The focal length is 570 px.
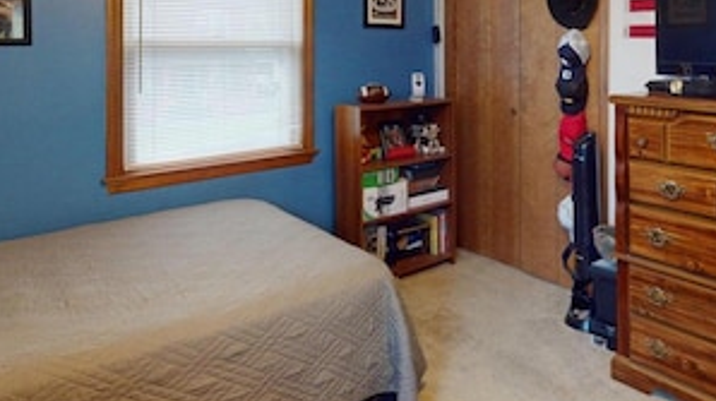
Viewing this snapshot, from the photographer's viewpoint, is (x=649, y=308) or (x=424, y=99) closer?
(x=649, y=308)

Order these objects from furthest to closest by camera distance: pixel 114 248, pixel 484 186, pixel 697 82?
pixel 484 186, pixel 114 248, pixel 697 82

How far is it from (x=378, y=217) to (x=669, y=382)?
1889 millimetres

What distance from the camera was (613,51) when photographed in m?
2.82

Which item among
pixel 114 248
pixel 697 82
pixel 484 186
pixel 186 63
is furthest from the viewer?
pixel 484 186

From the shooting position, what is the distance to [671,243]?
6.87 ft

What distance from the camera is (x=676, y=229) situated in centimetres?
206

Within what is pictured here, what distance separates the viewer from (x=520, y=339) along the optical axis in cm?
284

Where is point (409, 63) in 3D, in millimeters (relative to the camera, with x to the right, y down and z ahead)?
(384, -973, 3950)

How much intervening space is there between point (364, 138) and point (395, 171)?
296 millimetres

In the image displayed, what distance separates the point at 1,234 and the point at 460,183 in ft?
8.35

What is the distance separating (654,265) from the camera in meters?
2.17

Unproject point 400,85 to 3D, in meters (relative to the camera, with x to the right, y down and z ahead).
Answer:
(0.32, -0.81, 3.94)

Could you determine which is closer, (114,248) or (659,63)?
(659,63)

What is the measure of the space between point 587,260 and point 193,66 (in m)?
2.31

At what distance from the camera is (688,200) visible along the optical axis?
200 centimetres

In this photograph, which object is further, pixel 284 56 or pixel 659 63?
pixel 284 56

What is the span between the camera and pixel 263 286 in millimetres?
2149

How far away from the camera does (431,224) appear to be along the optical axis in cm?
389

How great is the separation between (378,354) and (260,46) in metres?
1.95

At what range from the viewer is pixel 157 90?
10.3ft

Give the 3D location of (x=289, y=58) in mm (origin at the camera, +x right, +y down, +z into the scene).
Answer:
(-377, -864, 3493)

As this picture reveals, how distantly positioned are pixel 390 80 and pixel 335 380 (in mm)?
2262
